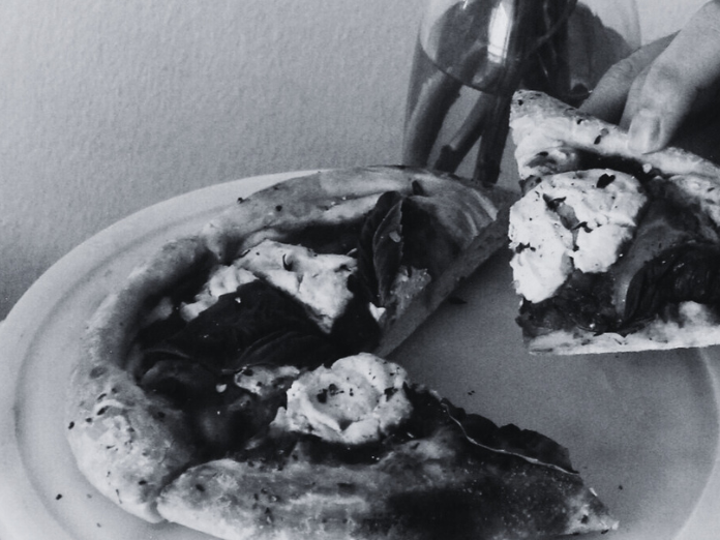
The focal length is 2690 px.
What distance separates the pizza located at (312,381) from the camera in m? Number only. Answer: 1.019
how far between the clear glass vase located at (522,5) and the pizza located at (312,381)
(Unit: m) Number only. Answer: 0.205
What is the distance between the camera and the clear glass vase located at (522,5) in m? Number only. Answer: 1.140
